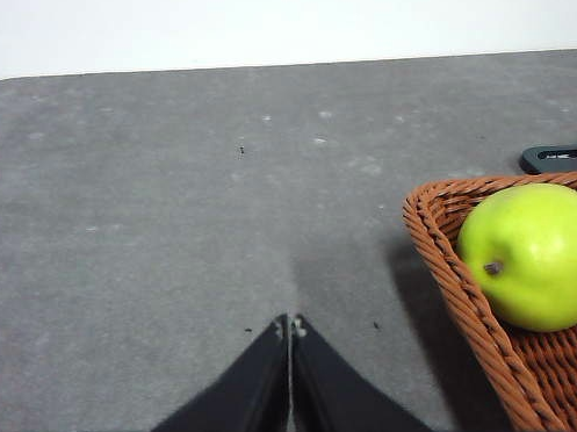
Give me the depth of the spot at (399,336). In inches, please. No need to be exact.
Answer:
~12 inches.
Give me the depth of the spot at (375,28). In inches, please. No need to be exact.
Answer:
~29 inches.
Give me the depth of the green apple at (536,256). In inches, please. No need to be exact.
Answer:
~9 inches.
